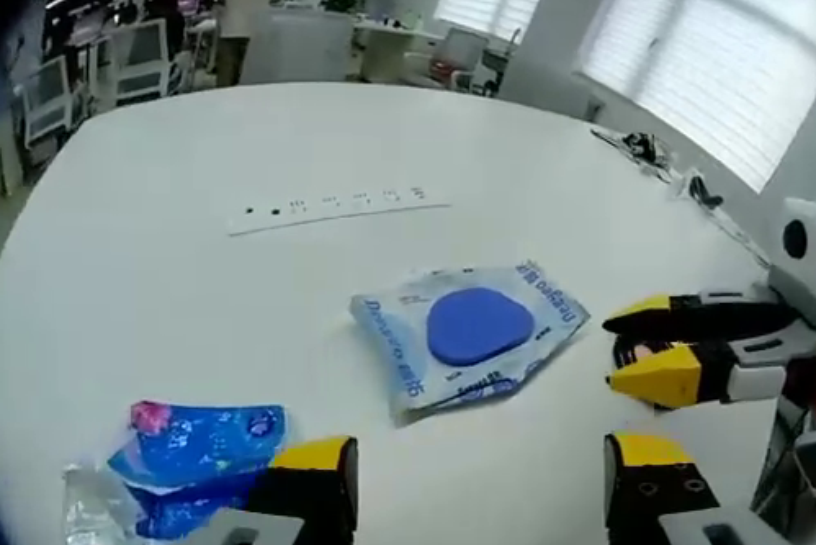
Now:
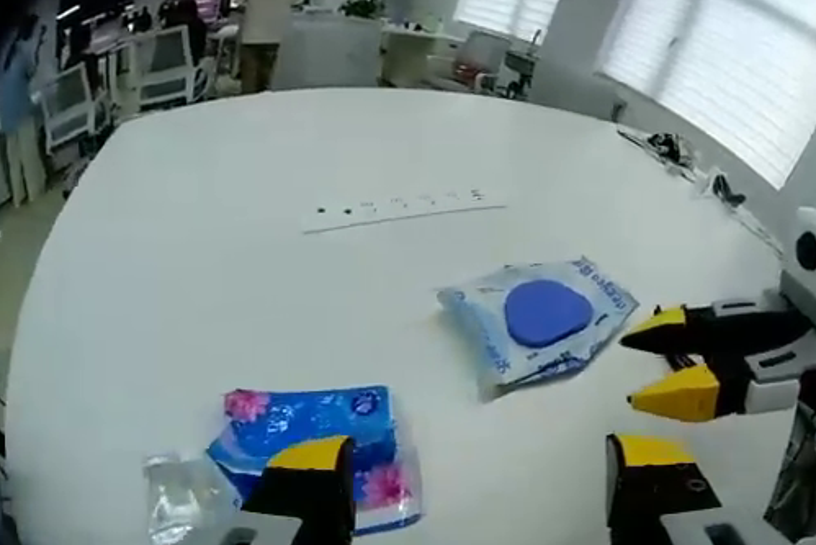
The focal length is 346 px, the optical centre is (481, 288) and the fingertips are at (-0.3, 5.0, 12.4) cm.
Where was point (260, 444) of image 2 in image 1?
[161, 459]
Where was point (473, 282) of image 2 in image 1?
[397, 289]
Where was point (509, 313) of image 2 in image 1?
[431, 326]
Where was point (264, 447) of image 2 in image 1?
[164, 462]
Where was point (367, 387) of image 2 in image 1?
[264, 406]
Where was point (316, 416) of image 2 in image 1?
[213, 434]
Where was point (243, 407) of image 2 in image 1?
[147, 420]
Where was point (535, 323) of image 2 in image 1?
[462, 338]
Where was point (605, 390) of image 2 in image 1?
[548, 409]
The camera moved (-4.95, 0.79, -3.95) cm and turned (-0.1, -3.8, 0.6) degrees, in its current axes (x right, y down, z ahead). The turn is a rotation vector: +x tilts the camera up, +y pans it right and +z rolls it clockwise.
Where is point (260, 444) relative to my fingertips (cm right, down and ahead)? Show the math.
In image 1: (161, 459)
Lens distortion: too large to triangulate
Estimated depth ≈ 18.1 cm
Right of the camera ≈ -14.9 cm
Down from the camera ≈ 10.5 cm
From the fingertips = (right, down, depth) − fingertips = (-14.9, 10.5, 18.1) − (-0.3, 5.0, 12.4) = (-14.6, 5.5, 5.7) cm
Would closing now pinch that exact spot? no
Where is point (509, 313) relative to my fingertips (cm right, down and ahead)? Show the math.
In image 1: (431, 326)
Lens distortion: small
Corrected for the turn = (431, 326) rotated by (0.1, 3.8, -0.6) degrees = (455, 326)
Parallax in x = 455 − 509 = -54 px
Pixels from centre = 455 − 481 = -26 px
Depth = (focal length × move right − pixels from centre × move ahead) ÷ parallax = (346 × (-4.95) − (-26) × (-3.95)) ÷ (-54) = (-1712.7 − 102.7) ÷ (-54) = -1815.4 ÷ (-54) = 33.6 cm
Right of the camera = (x − centre x) × depth ÷ focal length = (509 − 481) × 33.6 ÷ 346 = 2.7 cm
Down from the camera = (y − centre y) × depth ÷ focal length = (313 − 288) × 33.6 ÷ 346 = 2.4 cm
From the fingertips = (right, down, depth) − fingertips = (2.7, 2.4, 33.6) − (-0.3, 5.0, 12.4) = (3.0, -2.6, 21.2) cm
Would closing now pinch that exact spot? no
